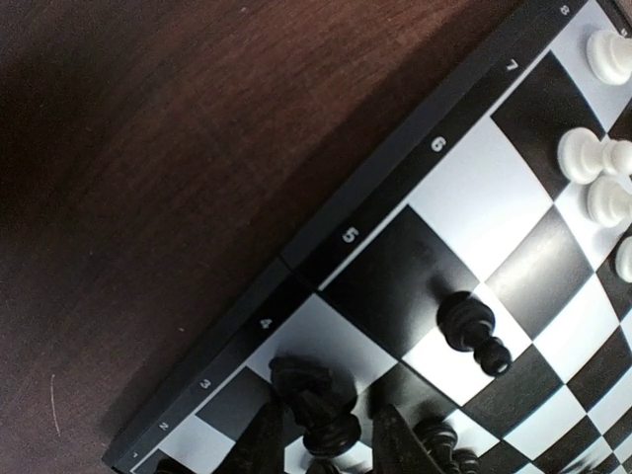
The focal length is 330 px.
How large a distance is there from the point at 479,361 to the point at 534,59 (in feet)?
0.267

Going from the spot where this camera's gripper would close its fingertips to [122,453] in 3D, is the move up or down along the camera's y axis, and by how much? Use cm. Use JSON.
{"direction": "down", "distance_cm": 3.7}

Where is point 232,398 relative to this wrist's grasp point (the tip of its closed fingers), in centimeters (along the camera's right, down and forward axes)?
(-3.1, -0.5, 0.3)

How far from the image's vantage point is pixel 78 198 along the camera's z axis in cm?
9.6

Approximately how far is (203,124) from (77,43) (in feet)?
0.212

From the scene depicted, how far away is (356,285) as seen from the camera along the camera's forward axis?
86mm

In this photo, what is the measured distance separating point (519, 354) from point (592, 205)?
0.052 meters

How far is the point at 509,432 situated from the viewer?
3.97 inches

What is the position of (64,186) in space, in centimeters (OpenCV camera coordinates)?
(-9.5, -2.2, 9.4)

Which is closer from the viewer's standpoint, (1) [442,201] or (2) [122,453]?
(1) [442,201]

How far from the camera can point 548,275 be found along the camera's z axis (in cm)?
8.4

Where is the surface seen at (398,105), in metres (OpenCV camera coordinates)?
(0.021, -0.041, 0.089)

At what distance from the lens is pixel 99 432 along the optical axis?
126 millimetres

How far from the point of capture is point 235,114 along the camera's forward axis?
0.294ft

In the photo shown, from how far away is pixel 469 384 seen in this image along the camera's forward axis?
94 millimetres

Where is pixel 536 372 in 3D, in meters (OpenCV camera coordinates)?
(0.073, 0.043, 0.094)

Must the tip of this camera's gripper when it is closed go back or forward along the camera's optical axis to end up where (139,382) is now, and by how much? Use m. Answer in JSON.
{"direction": "forward", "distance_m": 0.022}

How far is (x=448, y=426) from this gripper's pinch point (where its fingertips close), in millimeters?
42

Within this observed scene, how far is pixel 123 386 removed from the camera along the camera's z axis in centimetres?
11.6

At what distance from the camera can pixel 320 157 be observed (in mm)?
93

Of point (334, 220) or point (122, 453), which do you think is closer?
point (334, 220)

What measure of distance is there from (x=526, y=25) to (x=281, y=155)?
81 millimetres

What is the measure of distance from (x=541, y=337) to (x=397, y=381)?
0.164 ft

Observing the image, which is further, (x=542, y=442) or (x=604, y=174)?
(x=542, y=442)
